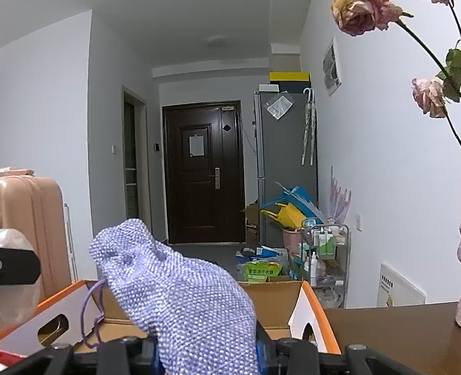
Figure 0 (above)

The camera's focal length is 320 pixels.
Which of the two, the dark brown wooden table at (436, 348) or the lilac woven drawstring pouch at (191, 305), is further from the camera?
It would be the dark brown wooden table.
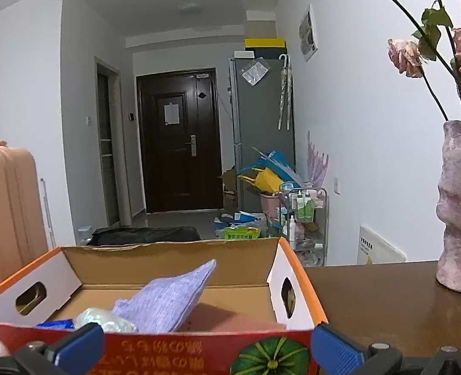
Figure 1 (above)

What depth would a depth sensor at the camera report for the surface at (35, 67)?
It's about 2.32 metres away.
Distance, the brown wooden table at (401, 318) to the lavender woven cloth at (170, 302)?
Somewhere around 0.27 metres.
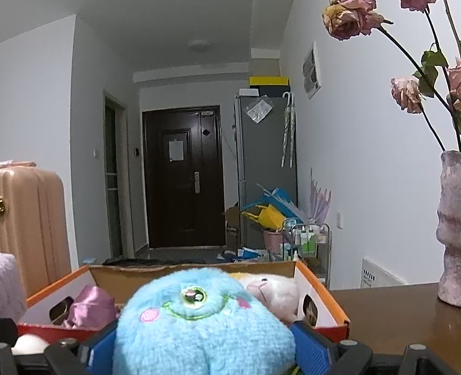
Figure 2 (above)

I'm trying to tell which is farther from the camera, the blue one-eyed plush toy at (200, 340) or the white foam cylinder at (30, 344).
That would be the white foam cylinder.
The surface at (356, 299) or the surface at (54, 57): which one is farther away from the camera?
I'd go with the surface at (54, 57).
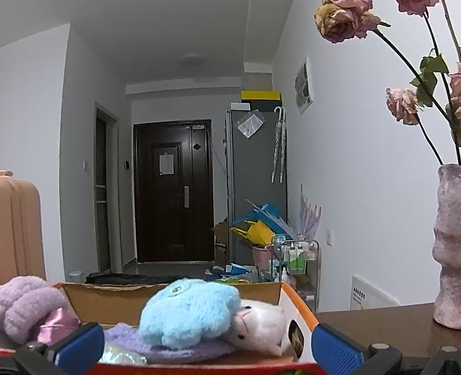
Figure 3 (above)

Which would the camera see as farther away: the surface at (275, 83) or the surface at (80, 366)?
Looks like the surface at (275, 83).
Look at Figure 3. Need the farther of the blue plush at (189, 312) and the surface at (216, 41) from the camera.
The surface at (216, 41) lies farther out.
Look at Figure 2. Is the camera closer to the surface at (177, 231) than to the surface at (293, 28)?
No
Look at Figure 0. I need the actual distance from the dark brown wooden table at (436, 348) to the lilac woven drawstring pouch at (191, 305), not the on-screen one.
Best guess: 0.38 metres.
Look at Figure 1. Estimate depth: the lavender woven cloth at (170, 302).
Somewhere near 0.25 metres.
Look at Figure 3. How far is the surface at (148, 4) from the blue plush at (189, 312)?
2.94 metres or so.
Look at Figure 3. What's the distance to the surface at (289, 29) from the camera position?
2.53 metres, roughly.
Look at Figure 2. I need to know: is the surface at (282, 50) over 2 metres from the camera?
Yes
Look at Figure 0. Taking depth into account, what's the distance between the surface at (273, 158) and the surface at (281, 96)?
The distance is about 0.59 metres.
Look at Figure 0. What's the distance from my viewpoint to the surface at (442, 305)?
Maybe 0.44 metres.
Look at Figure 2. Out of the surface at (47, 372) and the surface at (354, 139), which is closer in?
The surface at (47, 372).
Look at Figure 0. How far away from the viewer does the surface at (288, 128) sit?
The depth is 2.88 metres.
